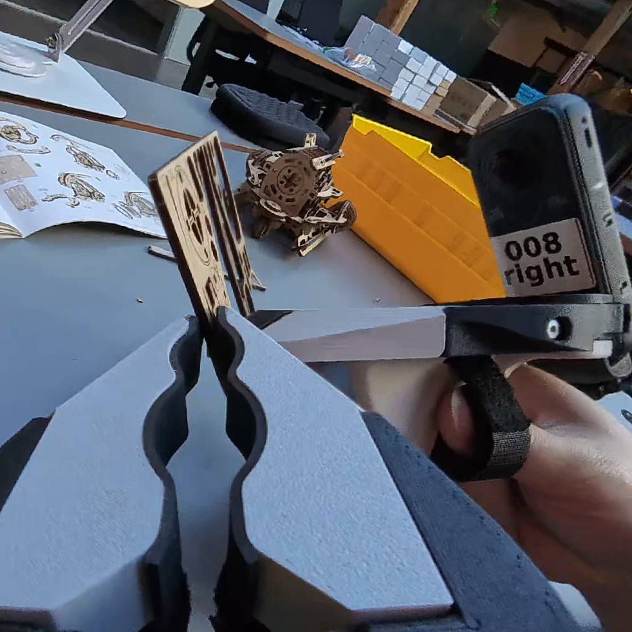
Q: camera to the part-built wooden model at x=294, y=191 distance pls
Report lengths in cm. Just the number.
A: 47.7
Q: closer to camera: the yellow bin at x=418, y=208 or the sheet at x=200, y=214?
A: sheet
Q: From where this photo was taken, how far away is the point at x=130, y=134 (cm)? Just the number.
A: 52.3
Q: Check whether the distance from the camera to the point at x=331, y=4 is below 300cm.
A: no
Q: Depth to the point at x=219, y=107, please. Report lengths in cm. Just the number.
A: 75.7
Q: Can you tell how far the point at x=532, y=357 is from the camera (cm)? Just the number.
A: 20.6
